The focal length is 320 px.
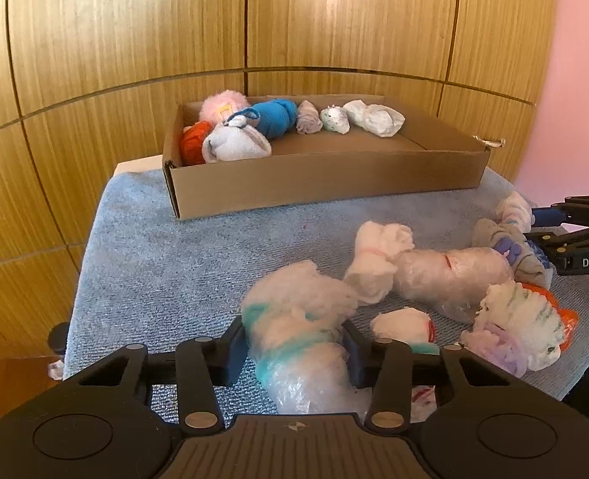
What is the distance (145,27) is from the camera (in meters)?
0.296

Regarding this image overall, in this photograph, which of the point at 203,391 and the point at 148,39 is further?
the point at 148,39

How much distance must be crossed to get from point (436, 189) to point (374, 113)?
0.155 m

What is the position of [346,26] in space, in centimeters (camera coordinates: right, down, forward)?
(7.2, -29.9, 36.6)

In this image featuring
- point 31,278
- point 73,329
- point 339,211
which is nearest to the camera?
point 73,329

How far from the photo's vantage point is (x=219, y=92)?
38.2 centimetres

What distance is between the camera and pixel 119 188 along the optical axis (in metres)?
0.272

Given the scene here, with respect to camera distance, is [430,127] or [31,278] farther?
[31,278]

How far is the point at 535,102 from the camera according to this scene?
53.2 centimetres

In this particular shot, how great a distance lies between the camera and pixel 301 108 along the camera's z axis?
1.318 feet

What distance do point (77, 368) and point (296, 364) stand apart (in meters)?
0.120

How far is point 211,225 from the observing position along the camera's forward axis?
22.9 cm

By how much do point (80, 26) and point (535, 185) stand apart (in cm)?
93.7

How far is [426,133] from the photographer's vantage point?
36.9 cm

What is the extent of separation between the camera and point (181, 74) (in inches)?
13.87

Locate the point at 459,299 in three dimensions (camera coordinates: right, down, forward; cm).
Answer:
(9.2, 3.3, 15.8)

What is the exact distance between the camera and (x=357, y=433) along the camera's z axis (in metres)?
0.055

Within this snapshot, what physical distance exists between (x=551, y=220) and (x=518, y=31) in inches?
19.18

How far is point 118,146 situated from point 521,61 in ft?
2.496

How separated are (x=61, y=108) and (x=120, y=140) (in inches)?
4.10

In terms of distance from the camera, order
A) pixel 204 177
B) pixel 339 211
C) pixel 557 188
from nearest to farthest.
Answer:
pixel 204 177 → pixel 339 211 → pixel 557 188

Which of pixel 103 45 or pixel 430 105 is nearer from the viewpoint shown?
pixel 103 45

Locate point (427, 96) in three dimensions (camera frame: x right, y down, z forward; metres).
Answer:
(0.225, -0.247, 0.467)
